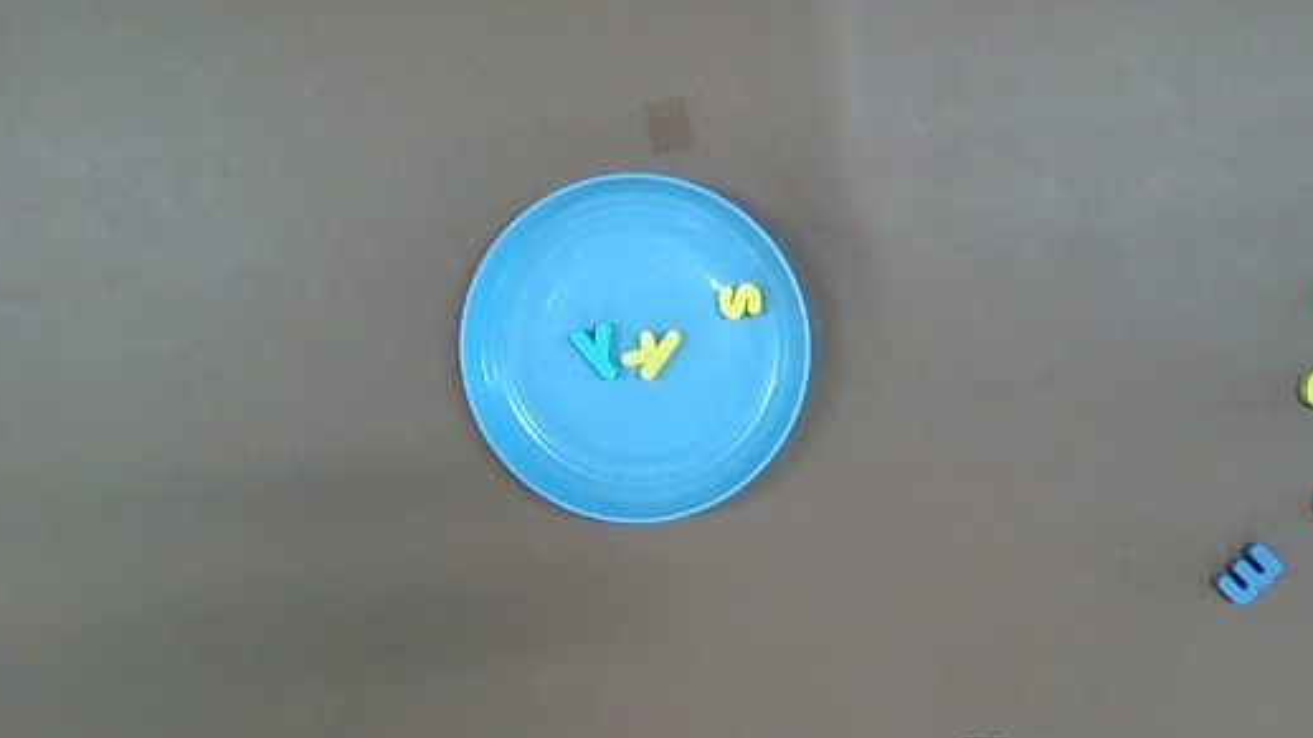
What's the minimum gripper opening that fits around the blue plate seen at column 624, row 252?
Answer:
~7.8 inches.
